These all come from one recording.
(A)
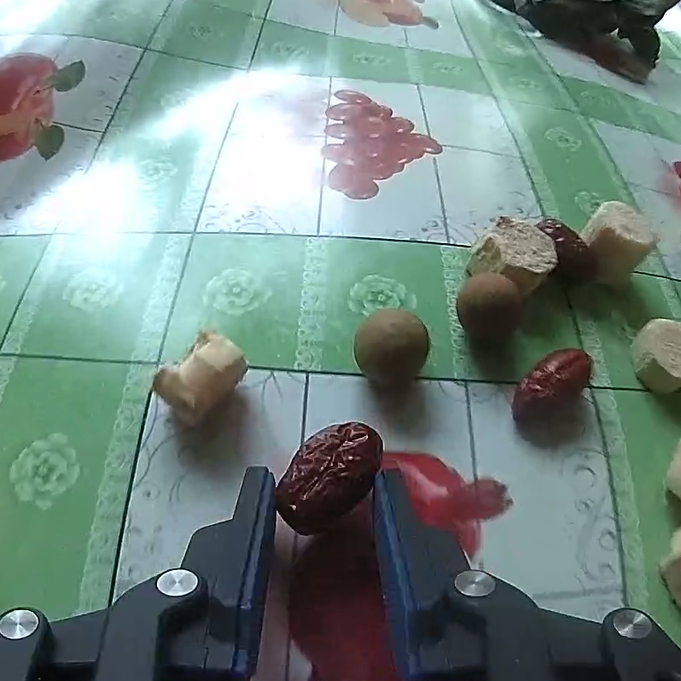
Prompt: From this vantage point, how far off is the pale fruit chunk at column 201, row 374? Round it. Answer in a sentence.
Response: I'd estimate 5 inches.

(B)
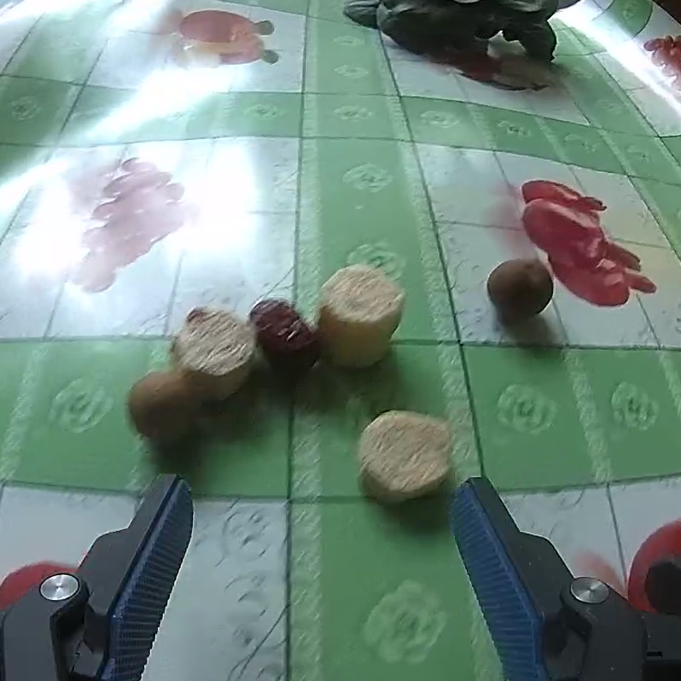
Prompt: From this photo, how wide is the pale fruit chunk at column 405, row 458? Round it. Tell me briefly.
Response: Maybe 1 inch.

